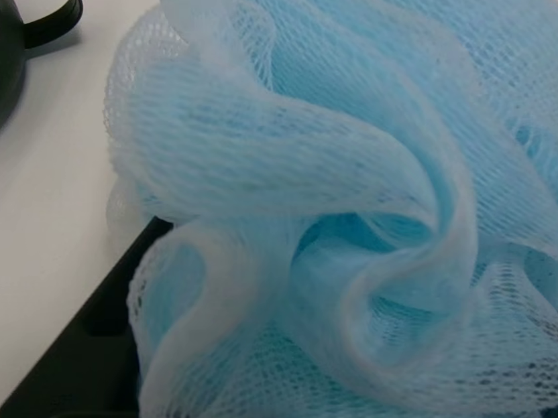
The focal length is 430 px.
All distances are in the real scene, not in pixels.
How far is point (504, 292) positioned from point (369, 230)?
23 millimetres

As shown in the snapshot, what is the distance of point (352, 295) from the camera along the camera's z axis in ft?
0.20

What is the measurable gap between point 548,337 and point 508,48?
0.05 m

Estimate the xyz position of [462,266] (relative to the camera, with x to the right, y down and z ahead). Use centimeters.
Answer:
(2.8, 0.9, 6.4)

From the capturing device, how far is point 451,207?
0.07 metres

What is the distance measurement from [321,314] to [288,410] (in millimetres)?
15

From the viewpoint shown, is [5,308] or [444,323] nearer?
[444,323]

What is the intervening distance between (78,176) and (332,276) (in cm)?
12.7

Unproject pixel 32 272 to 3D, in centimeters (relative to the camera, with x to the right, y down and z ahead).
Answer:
(-8.6, 2.2, 15.3)

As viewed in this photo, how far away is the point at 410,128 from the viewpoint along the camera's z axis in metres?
0.07

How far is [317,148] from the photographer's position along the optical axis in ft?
0.21

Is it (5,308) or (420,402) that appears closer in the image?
(420,402)

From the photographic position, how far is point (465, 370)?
62mm

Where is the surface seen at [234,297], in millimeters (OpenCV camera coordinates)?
(-7, 13, 64)

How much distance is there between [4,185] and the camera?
0.16 metres

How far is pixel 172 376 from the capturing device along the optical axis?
0.208 feet

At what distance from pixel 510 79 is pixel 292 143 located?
4.3 centimetres

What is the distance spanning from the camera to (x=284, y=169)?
65 millimetres

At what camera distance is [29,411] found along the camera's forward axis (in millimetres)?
62

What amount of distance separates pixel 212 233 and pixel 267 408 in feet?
0.09
